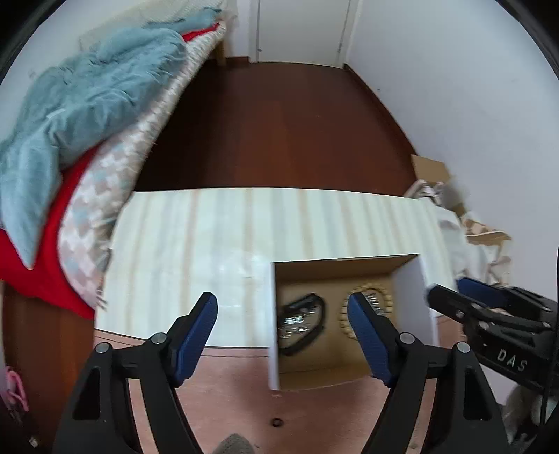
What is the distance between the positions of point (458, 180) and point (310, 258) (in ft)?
2.924

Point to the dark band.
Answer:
(302,323)

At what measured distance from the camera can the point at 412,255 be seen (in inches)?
8.58

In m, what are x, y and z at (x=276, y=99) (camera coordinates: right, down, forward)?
(-0.033, -0.910, 1.205)

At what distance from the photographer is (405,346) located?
0.222ft

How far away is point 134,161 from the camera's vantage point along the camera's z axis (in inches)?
14.66

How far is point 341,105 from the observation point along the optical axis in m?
1.250

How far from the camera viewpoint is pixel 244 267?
0.267 metres

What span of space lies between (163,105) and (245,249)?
53.8cm

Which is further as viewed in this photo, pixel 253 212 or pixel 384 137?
pixel 384 137

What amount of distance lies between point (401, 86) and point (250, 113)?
3.238ft

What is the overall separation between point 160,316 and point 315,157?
3.110 ft

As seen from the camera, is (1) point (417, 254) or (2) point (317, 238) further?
(2) point (317, 238)

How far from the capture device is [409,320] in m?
0.223

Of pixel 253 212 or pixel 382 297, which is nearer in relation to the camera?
pixel 382 297

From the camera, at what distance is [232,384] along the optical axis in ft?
0.667

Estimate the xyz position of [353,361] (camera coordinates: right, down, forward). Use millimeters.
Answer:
(89, 154, 223)

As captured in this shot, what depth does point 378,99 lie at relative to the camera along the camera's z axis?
124.4cm
